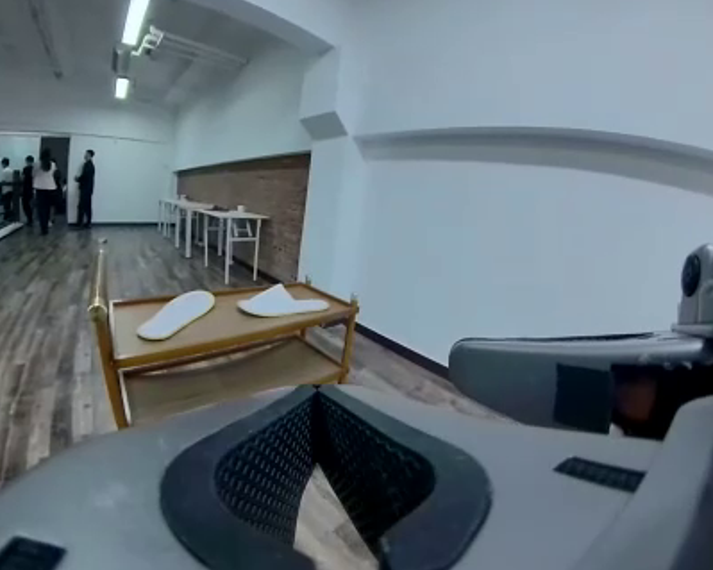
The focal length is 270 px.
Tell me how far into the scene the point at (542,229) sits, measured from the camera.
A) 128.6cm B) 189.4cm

A

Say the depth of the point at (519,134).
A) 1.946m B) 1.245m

B

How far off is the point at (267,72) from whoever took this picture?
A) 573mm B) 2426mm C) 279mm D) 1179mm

B

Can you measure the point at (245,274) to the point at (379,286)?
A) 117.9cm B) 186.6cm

B

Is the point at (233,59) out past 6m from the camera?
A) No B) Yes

A

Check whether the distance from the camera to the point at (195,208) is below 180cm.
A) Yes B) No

B

